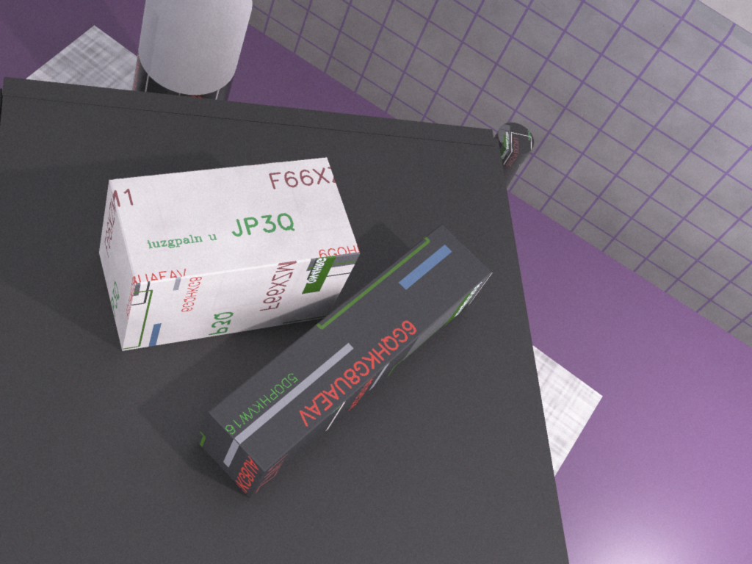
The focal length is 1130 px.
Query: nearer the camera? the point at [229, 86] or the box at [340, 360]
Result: That would be the box at [340, 360].
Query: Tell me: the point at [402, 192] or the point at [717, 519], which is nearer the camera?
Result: Pretty sure it's the point at [402, 192].
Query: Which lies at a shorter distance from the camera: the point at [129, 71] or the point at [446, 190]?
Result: The point at [446, 190] is closer to the camera.
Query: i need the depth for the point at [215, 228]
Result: That's 586 mm.
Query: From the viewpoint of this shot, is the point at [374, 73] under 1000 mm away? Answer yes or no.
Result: No
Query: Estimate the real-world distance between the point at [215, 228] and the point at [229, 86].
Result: My estimate is 464 mm.
